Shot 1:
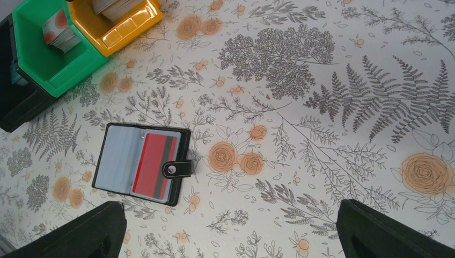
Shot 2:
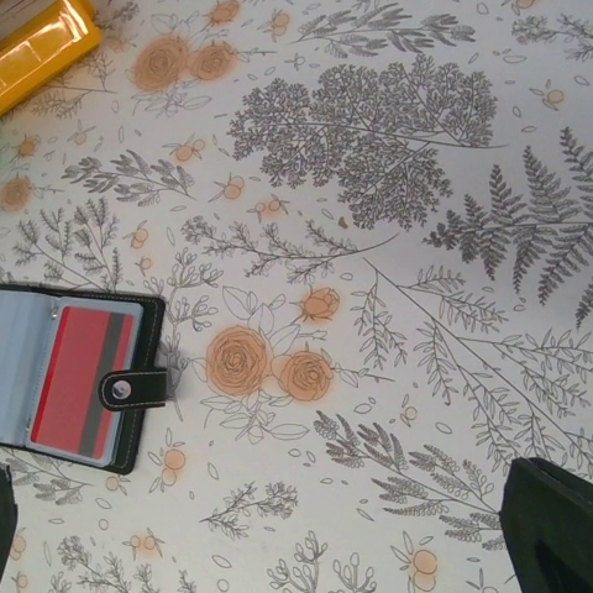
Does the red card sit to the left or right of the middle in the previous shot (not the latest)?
Left.
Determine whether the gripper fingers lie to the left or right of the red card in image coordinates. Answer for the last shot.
Right.
